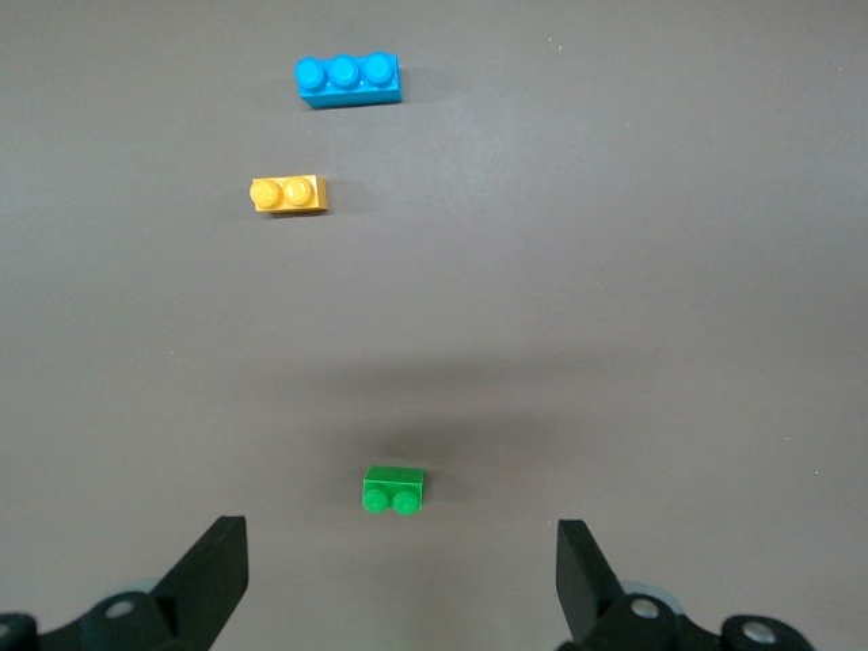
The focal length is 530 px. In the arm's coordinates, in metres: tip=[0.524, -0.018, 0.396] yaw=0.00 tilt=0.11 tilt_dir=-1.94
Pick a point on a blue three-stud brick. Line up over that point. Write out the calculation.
Blue three-stud brick: pixel (345, 80)
Spot straight below the gripper: (443, 317)
Offset right in the picture ~ -0.084 m
Offset up in the picture ~ 0.229 m
Picture right, in the arm's axes = (cos(yaw), sin(yaw)) = (cos(0.00), sin(0.00)) = (1.000, 0.000)
Picture up, in the arm's axes = (-sin(yaw), cos(yaw)) = (0.000, 1.000)
Move = offset right * picture right + offset up * picture up = -0.084 * (1.000, 0.000) + 0.229 * (0.000, 1.000) = (-0.084, 0.229) m
Target = tip + move = (0.524, -0.018) + (-0.084, 0.229) = (0.440, 0.211) m
Length of the move = sqrt((-0.084)**2 + 0.229**2) = 0.244 m
Lined up to begin with (within 0.02 m)? 0.244 >= 0.02, so no
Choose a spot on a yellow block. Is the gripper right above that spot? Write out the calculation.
Yellow block: pixel (278, 193)
Spot straight below the gripper: (443, 317)
Offset right in the picture ~ -0.153 m
Offset up in the picture ~ 0.130 m
Picture right, in the arm's axes = (cos(yaw), sin(yaw)) = (cos(0.00), sin(0.00)) = (1.000, 0.000)
Picture up, in the arm's axes = (-sin(yaw), cos(yaw)) = (0.000, 1.000)
Move = offset right * picture right + offset up * picture up = -0.153 * (1.000, 0.000) + 0.130 * (0.000, 1.000) = (-0.153, 0.130) m
Target = tip + move = (0.524, -0.018) + (-0.153, 0.130) = (0.371, 0.112) m
Length of the move = sqrt((-0.153)**2 + 0.130**2) = 0.201 m
Lined up (within 0.02 m)? 0.201 >= 0.02, so no
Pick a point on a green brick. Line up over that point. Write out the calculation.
Green brick: pixel (387, 487)
Spot straight below the gripper: (443, 317)
Offset right in the picture ~ -0.061 m
Offset up in the picture ~ -0.173 m
Picture right, in the arm's axes = (cos(yaw), sin(yaw)) = (cos(0.00), sin(0.00)) = (1.000, 0.000)
Picture up, in the arm's axes = (-sin(yaw), cos(yaw)) = (0.000, 1.000)
Move = offset right * picture right + offset up * picture up = -0.061 * (1.000, 0.000) + (-0.173) * (0.000, 1.000) = (-0.061, -0.173) m
Target = tip + move = (0.524, -0.018) + (-0.061, -0.173) = (0.463, -0.191) m
Length of the move = sqrt((-0.061)**2 + (-0.173)**2) = 0.183 m
Lined up to begin with (within 0.02 m)? 0.183 >= 0.02, so no
